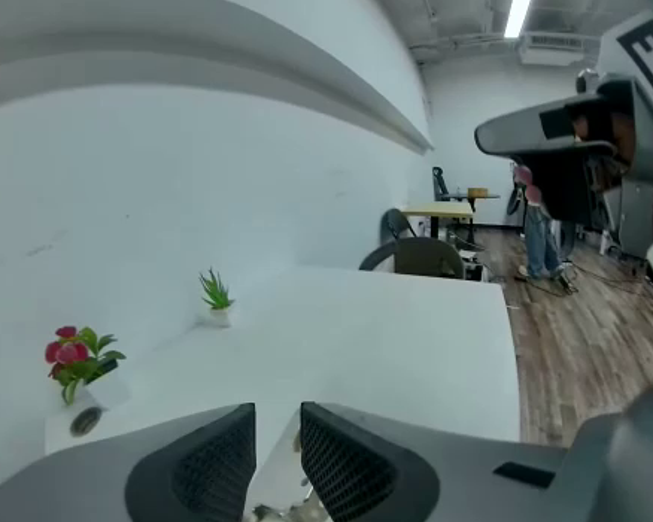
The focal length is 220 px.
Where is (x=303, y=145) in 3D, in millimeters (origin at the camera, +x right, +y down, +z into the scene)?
(-74, -439, 826)

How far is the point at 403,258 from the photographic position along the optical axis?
1347 millimetres

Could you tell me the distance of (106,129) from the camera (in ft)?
0.927

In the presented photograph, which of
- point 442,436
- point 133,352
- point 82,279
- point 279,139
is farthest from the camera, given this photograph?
point 279,139

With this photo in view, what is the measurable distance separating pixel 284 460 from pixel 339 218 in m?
0.993

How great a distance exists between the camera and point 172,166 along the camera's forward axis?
1.356 ft

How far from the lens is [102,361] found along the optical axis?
0.216 m

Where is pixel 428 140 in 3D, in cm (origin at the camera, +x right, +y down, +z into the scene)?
(137.2, -158.1, 285.2)

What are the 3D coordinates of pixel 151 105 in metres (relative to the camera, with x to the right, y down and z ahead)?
(-0.351, -0.361, 0.356)

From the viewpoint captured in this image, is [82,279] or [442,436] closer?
[442,436]

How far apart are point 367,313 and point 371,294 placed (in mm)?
82

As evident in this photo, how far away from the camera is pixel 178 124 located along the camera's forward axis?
16.38 inches

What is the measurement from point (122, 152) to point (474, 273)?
244.9 cm

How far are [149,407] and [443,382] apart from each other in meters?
0.436

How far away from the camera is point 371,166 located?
4.682 ft

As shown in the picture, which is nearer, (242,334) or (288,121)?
(242,334)

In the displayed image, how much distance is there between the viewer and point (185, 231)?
0.448 m

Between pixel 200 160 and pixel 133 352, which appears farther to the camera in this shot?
pixel 200 160

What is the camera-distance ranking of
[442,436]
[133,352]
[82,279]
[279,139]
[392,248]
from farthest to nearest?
[392,248] → [279,139] → [133,352] → [82,279] → [442,436]

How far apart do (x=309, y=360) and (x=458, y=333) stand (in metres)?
0.252

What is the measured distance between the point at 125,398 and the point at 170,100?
63.6 centimetres

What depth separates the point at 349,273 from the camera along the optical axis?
0.660 meters

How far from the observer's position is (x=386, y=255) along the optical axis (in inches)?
53.47
